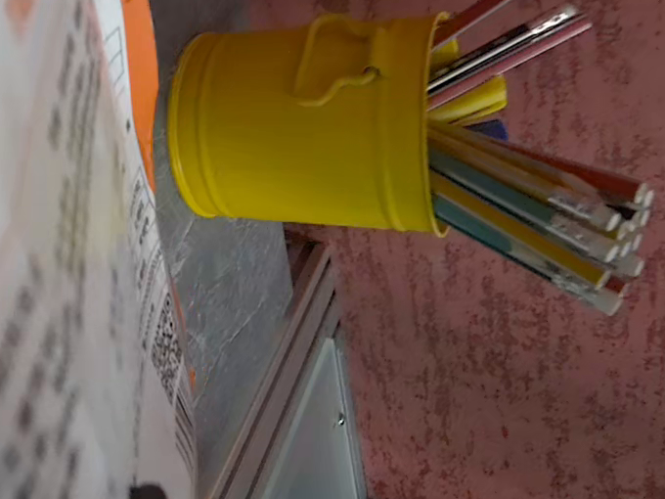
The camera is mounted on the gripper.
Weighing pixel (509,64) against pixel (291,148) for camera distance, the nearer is pixel (291,148).
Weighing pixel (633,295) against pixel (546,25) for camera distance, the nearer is pixel (546,25).
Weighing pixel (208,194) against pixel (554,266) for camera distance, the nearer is pixel (554,266).
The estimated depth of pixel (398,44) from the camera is 28 cm.
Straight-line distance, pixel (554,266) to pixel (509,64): 11 cm.
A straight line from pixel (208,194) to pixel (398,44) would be 11 cm long.
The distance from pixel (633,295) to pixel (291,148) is 30 cm.
